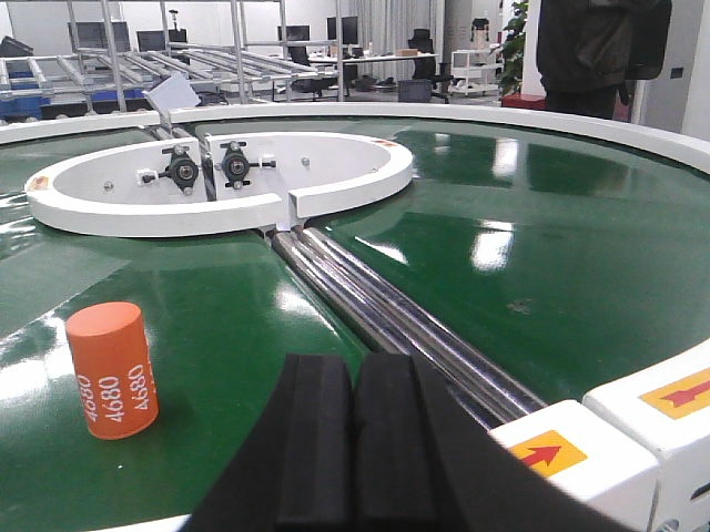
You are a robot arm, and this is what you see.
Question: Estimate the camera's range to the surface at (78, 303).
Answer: About 53.9 cm from the camera.

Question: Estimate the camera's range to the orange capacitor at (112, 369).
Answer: About 33.5 cm from the camera.

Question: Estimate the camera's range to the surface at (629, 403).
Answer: About 30.1 cm from the camera.

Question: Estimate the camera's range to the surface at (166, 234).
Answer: About 68.8 cm from the camera.

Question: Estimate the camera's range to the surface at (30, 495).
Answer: About 31.1 cm from the camera.

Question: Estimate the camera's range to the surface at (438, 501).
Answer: About 7.6 cm from the camera.

